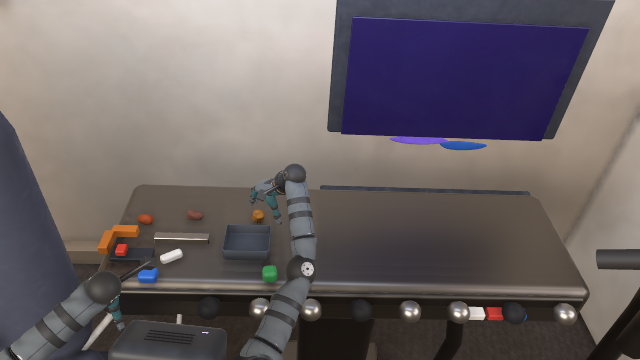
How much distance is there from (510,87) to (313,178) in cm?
122.8

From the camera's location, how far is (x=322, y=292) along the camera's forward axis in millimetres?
1449

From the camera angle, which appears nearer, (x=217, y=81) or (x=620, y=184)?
(x=217, y=81)

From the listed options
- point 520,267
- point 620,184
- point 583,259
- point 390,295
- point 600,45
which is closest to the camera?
point 390,295

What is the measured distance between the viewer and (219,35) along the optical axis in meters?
2.047

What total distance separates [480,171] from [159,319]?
1930 millimetres

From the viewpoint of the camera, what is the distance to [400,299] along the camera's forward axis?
1458 millimetres

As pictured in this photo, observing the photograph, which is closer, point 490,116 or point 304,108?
point 490,116

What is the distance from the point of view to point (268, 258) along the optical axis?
154.2cm

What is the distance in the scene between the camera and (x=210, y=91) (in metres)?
2.221

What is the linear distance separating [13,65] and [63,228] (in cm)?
104.5

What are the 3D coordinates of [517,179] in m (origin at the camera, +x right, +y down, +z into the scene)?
(1.084, -0.003, 2.600)

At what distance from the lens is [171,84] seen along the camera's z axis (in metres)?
2.194

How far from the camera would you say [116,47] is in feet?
6.805

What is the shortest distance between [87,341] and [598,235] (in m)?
2.547

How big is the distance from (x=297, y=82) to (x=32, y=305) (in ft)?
4.535

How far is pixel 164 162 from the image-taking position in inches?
97.77

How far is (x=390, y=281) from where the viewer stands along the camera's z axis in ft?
4.947

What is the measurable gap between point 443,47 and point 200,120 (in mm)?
1285

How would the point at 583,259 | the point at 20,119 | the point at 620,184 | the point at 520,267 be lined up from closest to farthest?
the point at 520,267 < the point at 20,119 < the point at 620,184 < the point at 583,259

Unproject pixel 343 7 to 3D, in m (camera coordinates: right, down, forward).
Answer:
(0.070, -0.516, 1.418)

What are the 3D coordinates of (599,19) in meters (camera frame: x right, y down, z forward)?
(0.859, -0.493, 1.455)

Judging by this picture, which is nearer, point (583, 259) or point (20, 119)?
point (20, 119)
